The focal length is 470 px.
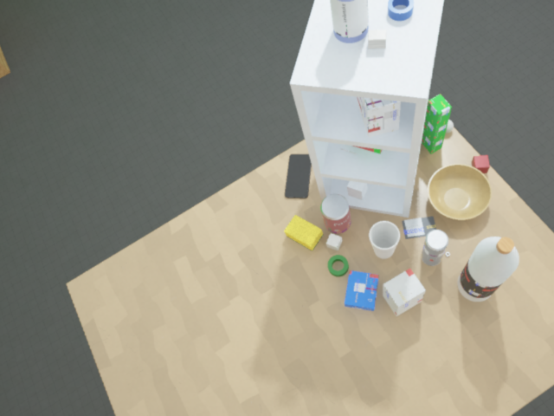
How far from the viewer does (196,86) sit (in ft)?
8.68

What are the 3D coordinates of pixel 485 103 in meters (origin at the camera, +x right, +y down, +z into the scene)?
(1.033, -0.518, 2.246)

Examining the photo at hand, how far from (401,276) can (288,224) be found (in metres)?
0.34

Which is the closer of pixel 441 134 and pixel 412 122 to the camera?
pixel 412 122

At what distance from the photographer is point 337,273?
121.0 cm

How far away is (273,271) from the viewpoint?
4.158ft

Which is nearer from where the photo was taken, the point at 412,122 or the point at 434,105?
the point at 412,122

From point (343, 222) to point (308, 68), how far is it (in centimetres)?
47.6

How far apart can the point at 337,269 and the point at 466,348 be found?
0.37 metres

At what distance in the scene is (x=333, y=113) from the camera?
3.287 ft

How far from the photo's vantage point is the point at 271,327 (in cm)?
120.9

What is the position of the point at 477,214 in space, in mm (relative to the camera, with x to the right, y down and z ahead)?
(519, 17, 1173)

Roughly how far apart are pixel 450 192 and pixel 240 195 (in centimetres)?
59.9

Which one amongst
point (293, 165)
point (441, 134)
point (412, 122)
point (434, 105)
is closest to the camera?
point (412, 122)

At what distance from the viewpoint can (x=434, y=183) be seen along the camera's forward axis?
1243mm

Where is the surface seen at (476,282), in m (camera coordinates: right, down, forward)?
(0.441, 0.164, 1.002)

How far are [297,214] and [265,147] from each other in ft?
3.70

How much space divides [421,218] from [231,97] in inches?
63.08

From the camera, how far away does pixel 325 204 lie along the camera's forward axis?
119.5cm

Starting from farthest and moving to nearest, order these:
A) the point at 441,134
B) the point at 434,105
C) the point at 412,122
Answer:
the point at 441,134
the point at 434,105
the point at 412,122

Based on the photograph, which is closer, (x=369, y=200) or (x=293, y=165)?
(x=369, y=200)

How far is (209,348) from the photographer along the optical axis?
121.9 centimetres

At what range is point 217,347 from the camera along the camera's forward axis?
121.6 centimetres
